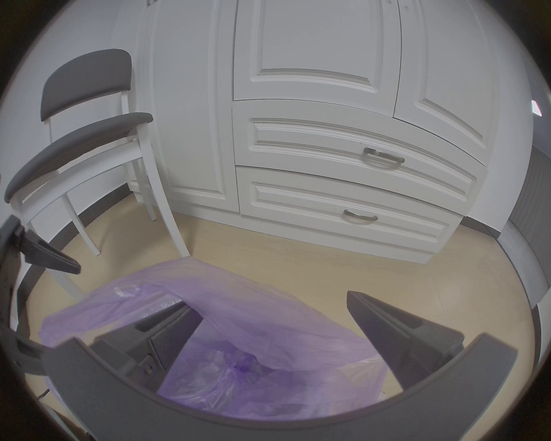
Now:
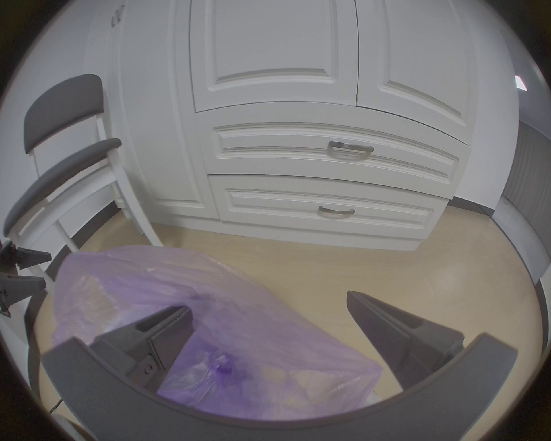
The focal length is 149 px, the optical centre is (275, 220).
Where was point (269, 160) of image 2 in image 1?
[302, 158]
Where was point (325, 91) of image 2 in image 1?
[366, 99]
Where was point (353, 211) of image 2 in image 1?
[376, 218]
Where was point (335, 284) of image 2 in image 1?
[352, 289]
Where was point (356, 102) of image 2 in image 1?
[393, 113]
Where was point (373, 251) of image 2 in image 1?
[388, 260]
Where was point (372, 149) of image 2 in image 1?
[403, 160]
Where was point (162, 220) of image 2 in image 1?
[176, 208]
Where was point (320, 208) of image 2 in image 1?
[345, 211]
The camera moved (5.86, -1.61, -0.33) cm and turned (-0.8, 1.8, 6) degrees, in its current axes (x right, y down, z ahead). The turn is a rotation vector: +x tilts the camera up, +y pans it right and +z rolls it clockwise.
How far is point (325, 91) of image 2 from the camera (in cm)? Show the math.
In image 1: (366, 99)
Lens distortion: too large to triangulate
Depth by eye ~ 24.9 cm
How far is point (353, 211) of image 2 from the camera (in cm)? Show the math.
In image 1: (376, 218)
Lens distortion: too large to triangulate
Depth by eye ~ 41.1 cm
